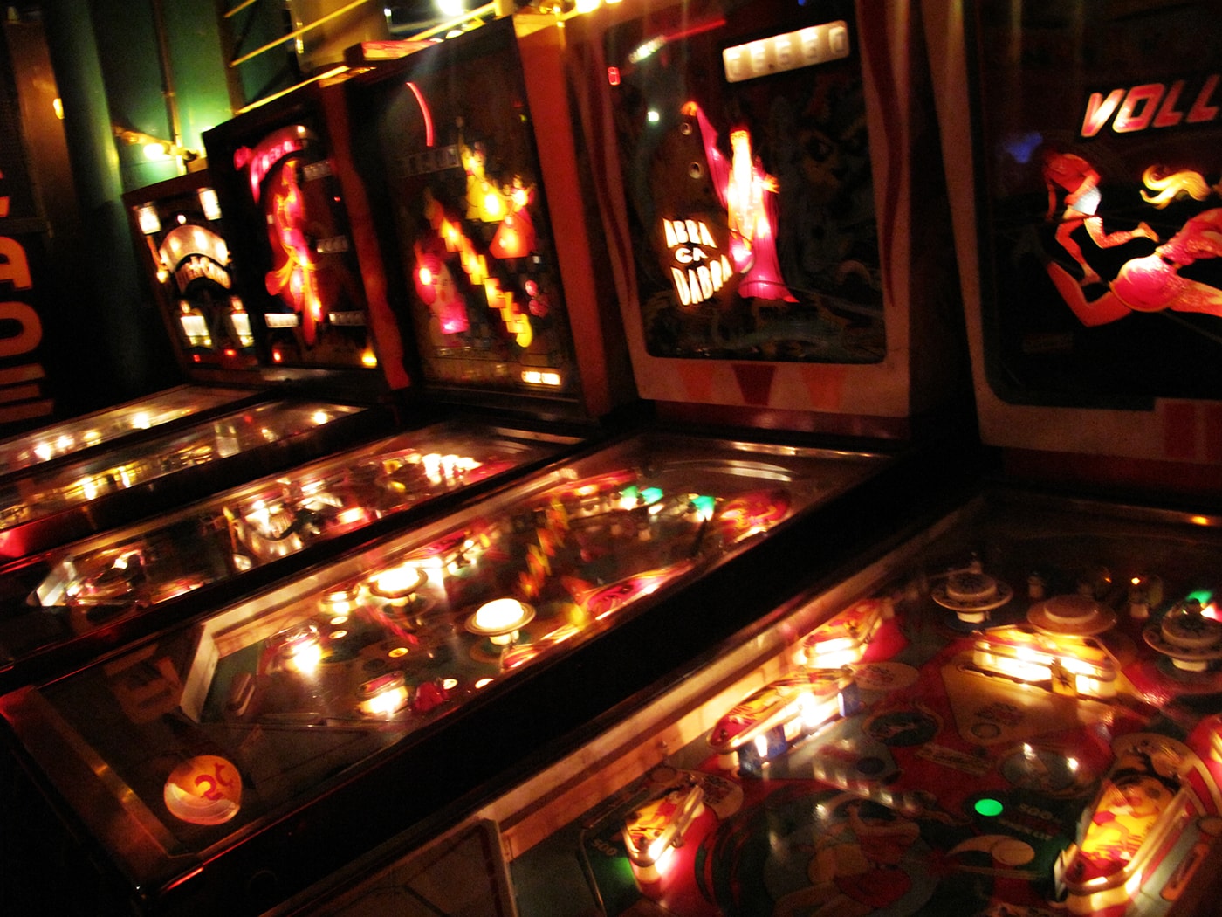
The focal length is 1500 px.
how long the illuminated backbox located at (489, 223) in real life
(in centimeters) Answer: 64
